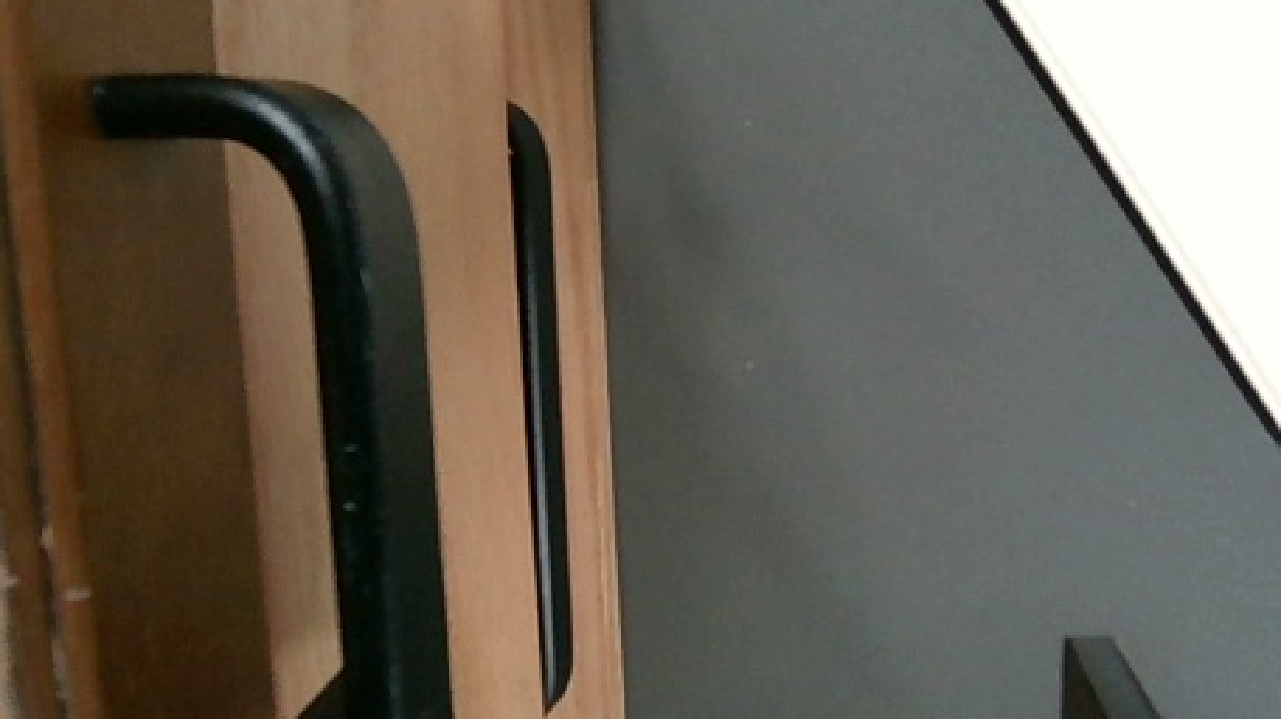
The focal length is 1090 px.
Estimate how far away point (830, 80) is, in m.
0.380
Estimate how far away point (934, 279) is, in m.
0.384
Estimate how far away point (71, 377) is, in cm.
12.7
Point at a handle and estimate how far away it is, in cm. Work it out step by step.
Position in the image: (535, 195)
Endpoints: (527, 112), (557, 701)
Span in the image = √((557 - 527)² + (701 - 112)²) = 590 px
Physical span ≈ 15.6 cm
Depth = focal length × physical span / span in the image = 1090 × 15.6 / 590 = 28.8 cm
